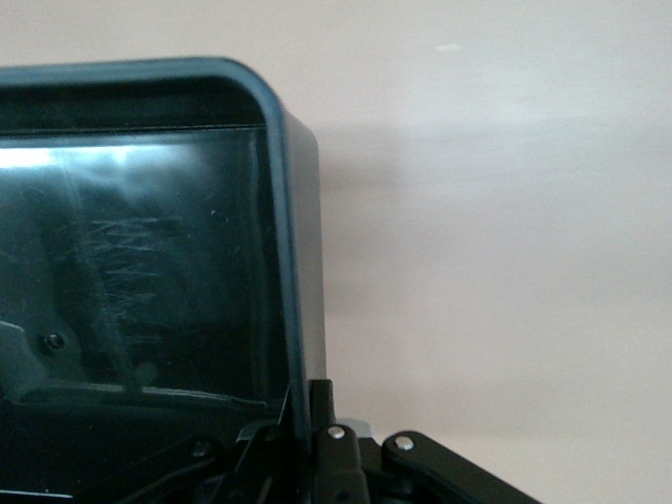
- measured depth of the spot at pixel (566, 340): 13.0 inches
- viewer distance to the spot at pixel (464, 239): 12.5 inches
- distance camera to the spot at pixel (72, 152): 7.4 inches
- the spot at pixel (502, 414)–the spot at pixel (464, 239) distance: 6.3 inches
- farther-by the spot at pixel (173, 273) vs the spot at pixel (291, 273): 3.9 inches
